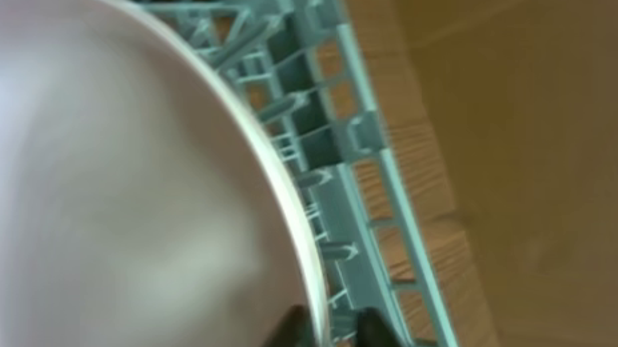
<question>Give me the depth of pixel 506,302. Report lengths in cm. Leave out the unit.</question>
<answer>52.2</answer>
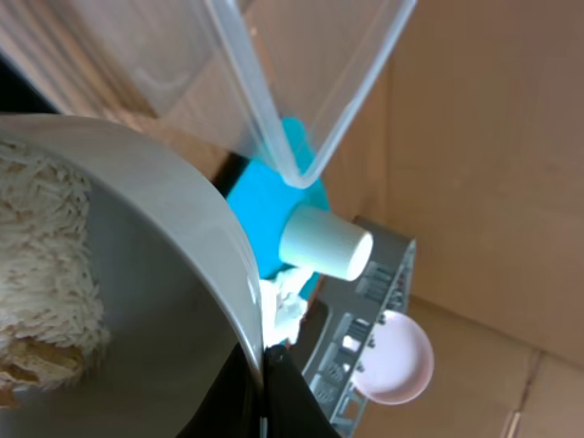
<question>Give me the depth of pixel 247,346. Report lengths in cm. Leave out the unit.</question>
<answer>7.4</answer>
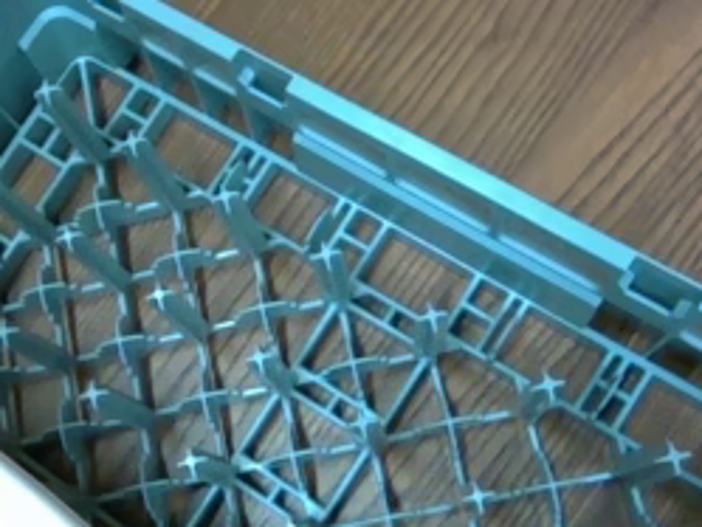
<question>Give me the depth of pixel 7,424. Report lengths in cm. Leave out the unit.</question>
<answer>46.4</answer>
